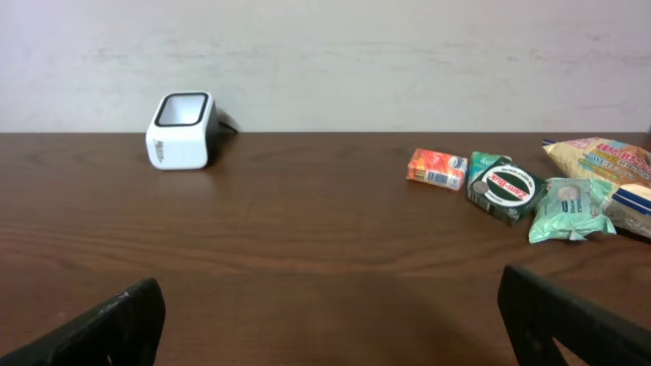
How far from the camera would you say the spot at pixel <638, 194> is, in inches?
It's roughly 13.7 in from the lens.

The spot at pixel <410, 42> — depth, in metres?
Estimated at 0.538 m.

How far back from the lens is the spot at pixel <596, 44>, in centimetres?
Roughly 53.1 cm.

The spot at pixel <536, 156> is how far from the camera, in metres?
Looks like 0.522 m.

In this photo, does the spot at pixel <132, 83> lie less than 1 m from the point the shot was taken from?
yep

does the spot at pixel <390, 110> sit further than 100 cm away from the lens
nope

